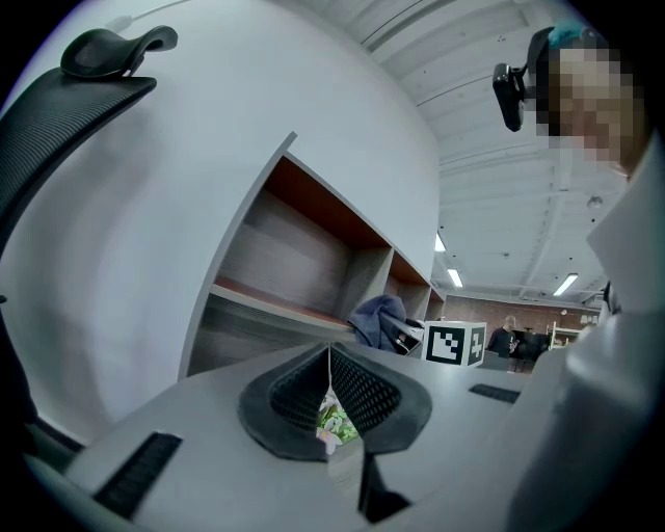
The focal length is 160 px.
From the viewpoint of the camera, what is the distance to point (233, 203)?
27.6 centimetres

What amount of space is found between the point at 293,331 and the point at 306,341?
0.161 feet

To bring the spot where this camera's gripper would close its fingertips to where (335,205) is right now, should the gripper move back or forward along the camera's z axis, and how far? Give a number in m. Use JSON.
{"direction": "forward", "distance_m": 0.176}

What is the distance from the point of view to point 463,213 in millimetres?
1855

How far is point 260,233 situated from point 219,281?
0.143m

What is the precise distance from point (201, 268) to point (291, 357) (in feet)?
0.919

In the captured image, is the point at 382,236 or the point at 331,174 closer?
the point at 382,236

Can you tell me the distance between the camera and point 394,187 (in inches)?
23.39

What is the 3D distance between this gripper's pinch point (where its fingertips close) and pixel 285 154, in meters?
0.250

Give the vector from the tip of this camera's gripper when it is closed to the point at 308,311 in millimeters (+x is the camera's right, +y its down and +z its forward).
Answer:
(-54, 42, 202)

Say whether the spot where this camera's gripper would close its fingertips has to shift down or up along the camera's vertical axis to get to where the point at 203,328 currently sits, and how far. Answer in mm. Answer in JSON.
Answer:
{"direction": "down", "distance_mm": 71}

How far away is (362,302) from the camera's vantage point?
36.4 centimetres

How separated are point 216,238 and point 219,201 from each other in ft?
0.247

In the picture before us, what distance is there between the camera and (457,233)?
2272 mm

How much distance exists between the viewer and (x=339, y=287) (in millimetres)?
439

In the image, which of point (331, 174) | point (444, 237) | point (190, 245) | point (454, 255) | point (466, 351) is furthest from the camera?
point (454, 255)

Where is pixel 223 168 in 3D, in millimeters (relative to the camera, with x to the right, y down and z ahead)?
(-220, -199, 256)

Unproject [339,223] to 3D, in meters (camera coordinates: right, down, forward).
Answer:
(0.020, -0.094, 0.350)

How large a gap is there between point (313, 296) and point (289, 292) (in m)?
0.066

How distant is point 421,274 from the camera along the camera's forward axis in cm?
45.9

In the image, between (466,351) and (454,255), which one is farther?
(454,255)

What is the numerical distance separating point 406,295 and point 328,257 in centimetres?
37.6

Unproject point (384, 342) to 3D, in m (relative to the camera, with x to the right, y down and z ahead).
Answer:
(0.110, 0.157, 0.288)

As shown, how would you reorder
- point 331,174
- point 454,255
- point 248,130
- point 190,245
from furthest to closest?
point 454,255 → point 331,174 → point 248,130 → point 190,245

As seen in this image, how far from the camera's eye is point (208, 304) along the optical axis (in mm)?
249

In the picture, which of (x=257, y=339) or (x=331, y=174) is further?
(x=331, y=174)

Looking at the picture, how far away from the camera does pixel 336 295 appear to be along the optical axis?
0.433 metres
